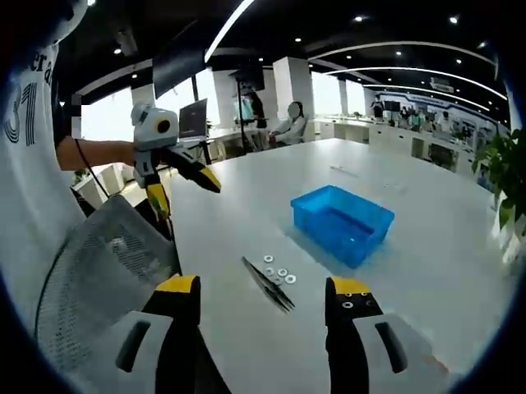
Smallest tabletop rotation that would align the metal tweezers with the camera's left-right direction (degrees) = 56
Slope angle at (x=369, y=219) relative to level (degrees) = 81
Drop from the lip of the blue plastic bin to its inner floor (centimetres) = 5.1
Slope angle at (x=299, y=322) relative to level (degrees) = 0
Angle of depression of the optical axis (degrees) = 27
